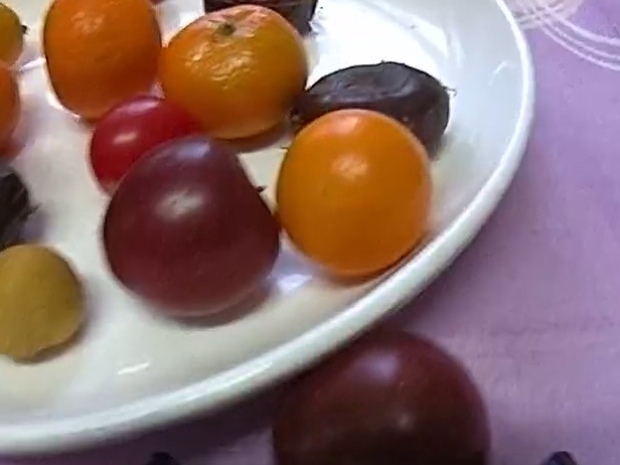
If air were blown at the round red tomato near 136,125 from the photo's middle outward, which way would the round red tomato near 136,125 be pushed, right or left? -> left
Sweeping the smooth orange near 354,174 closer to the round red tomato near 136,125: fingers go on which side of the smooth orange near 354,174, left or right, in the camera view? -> right
